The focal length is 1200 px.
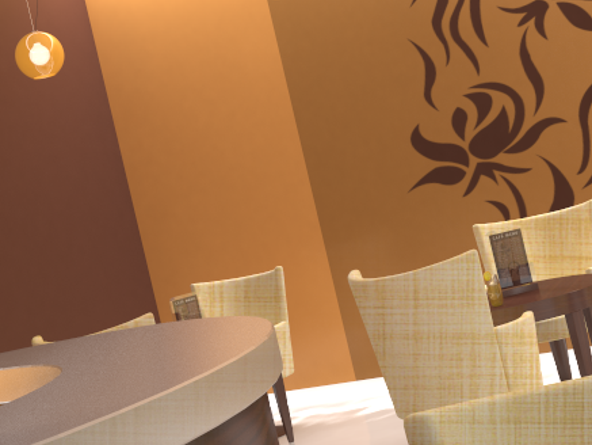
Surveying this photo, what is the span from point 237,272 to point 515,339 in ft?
12.6

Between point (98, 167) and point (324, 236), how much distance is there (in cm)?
177

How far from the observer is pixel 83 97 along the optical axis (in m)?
8.73

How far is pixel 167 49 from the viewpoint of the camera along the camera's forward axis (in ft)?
28.4

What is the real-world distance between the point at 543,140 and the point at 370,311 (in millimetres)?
2663

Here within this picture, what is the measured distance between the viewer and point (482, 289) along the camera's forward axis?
16.2 ft

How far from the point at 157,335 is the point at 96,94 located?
5831 millimetres

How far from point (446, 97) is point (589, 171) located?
1.04 m

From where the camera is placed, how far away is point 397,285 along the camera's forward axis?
4.98 m

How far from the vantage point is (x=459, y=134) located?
7615mm

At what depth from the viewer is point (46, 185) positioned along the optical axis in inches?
324

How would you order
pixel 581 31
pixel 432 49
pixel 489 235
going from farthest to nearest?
pixel 432 49, pixel 581 31, pixel 489 235

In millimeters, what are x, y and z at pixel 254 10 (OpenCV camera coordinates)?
(-286, -1456, 8251)

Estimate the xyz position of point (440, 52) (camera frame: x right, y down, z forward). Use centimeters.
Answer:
(92, -108, 761)

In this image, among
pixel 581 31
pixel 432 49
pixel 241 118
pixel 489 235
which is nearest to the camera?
pixel 489 235

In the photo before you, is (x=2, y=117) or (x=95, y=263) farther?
(x=95, y=263)

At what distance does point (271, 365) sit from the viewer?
255 centimetres

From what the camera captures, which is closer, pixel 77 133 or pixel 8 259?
pixel 8 259

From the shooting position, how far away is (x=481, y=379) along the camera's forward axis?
4.96 meters

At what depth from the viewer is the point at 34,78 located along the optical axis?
761 centimetres

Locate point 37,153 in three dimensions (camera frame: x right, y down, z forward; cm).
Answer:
(-175, -46, 820)

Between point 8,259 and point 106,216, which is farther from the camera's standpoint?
point 106,216

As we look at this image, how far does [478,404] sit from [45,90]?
22.8 ft
